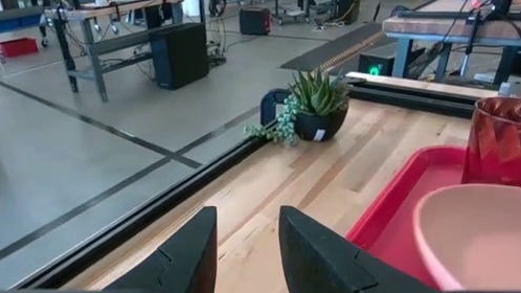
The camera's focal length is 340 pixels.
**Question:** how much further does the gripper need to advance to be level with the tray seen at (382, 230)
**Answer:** 25.1 cm

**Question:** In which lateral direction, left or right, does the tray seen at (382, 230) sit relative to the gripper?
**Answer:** Right

